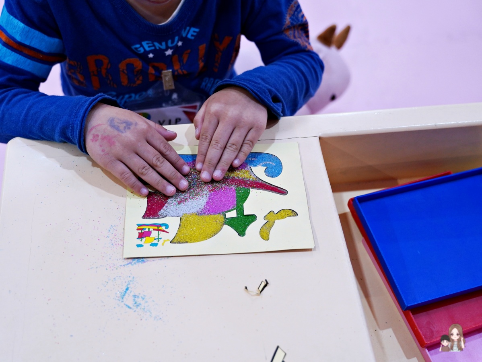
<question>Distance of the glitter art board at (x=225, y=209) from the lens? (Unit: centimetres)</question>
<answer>55.9cm.</answer>
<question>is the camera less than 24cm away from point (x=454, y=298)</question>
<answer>No.</answer>
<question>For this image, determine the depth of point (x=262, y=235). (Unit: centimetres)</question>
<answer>53.9cm.</answer>
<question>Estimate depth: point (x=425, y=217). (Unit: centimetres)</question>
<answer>58.5cm.</answer>
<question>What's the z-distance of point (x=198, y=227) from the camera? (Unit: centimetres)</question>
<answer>54.7cm.</answer>
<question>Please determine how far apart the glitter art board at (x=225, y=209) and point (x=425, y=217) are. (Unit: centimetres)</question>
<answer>20.7cm.</answer>
